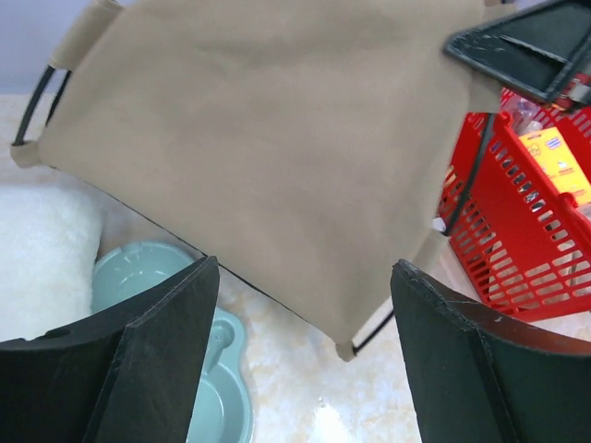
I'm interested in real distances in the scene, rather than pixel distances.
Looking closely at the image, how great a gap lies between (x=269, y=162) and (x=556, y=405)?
0.287m

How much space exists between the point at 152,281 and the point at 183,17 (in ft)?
1.134

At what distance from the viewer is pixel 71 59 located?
271 millimetres

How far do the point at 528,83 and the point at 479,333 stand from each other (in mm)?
228

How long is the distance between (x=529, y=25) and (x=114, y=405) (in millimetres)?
298

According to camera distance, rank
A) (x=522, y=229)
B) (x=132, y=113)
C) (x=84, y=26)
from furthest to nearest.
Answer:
(x=522, y=229), (x=132, y=113), (x=84, y=26)

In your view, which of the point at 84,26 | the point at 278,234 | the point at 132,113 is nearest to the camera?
the point at 84,26

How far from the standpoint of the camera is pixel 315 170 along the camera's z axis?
0.317 m

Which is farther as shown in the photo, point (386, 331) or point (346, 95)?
point (386, 331)

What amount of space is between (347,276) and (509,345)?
11.92 inches

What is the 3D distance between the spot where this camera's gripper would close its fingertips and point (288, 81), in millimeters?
188

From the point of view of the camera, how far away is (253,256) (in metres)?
0.369

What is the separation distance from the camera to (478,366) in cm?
7.2

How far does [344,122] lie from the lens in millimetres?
293

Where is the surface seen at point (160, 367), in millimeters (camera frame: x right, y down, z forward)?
(-36, 37, 92)

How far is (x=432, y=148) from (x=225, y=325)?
0.314 meters

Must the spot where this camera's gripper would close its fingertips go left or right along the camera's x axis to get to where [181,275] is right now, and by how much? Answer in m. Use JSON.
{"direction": "left", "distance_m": 0.041}

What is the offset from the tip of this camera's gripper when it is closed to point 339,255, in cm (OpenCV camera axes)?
(3.7, 1.3, 20.6)

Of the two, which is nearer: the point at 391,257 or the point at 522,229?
the point at 391,257

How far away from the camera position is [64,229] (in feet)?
1.266

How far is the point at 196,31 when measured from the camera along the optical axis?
0.868ft

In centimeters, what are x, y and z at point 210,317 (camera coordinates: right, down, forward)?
(-3.5, 3.7, 13.8)

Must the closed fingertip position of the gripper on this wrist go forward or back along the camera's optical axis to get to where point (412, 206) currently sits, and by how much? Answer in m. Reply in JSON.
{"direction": "forward", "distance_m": 0.157}

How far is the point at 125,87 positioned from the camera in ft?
0.962

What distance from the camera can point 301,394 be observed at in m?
0.474

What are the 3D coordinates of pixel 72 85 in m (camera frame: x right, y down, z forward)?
(-0.186, -0.112, 0.291)

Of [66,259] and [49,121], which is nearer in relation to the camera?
[49,121]
